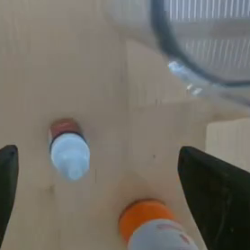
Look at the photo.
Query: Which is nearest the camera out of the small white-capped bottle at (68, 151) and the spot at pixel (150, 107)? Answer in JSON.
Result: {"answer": "small white-capped bottle at (68, 151)"}
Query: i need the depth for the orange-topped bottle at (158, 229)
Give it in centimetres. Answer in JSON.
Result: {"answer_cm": 16.0}
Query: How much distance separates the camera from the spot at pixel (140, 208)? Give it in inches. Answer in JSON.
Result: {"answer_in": 7.0}
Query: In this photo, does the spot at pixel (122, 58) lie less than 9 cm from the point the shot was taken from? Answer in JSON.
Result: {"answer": false}
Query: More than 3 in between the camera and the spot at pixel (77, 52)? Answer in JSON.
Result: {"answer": true}
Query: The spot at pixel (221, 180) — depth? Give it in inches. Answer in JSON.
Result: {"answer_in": 3.4}
